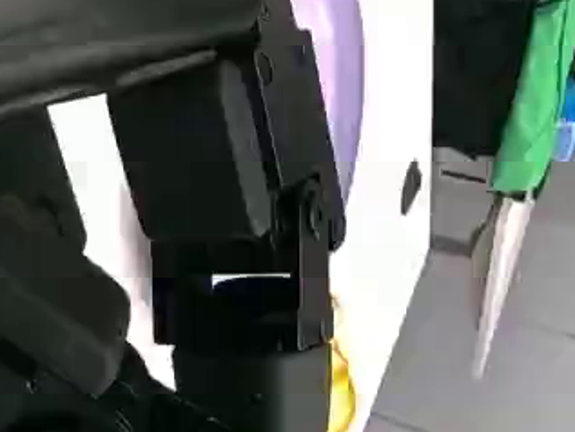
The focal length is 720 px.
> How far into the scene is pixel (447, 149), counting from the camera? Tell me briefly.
Pixel (447, 149) has a depth from the camera of 113.1 centimeters.
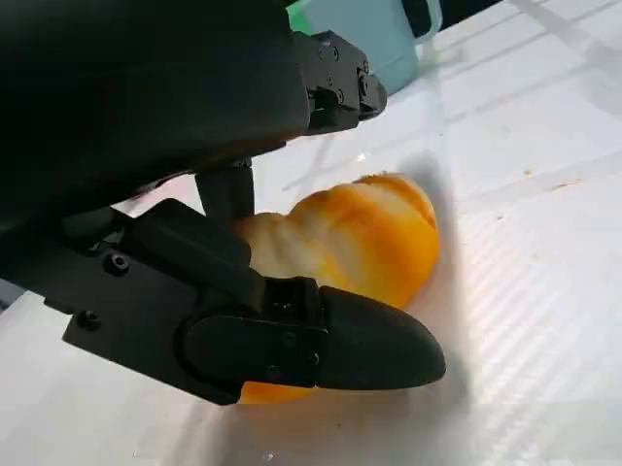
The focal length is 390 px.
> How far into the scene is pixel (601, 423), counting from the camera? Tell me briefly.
Pixel (601, 423) has a depth from the camera of 8.8 centimeters.
